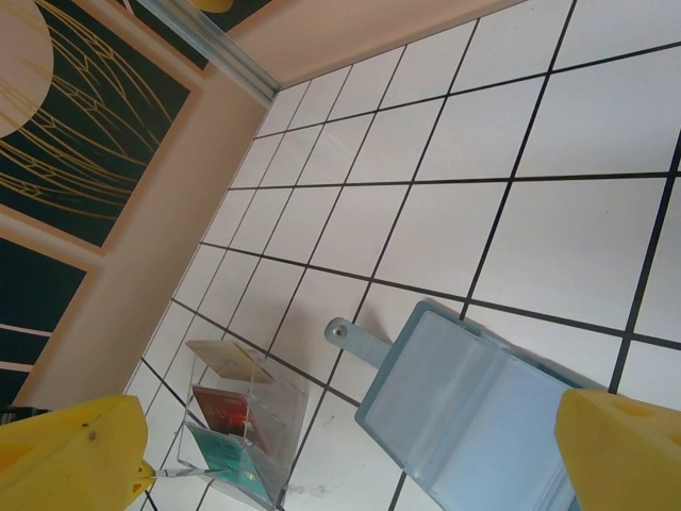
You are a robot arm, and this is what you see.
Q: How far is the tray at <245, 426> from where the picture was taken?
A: about 12.7 in
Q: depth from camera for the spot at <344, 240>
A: about 16.8 in
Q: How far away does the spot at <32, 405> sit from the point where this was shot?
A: about 24.7 in
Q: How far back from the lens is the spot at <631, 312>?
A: about 8.9 in
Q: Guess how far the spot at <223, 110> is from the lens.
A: about 30.0 in
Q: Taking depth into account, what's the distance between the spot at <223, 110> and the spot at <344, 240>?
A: about 18.6 in
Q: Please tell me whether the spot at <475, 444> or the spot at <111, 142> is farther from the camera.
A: the spot at <111, 142>
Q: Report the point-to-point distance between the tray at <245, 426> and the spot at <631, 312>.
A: about 10.6 in
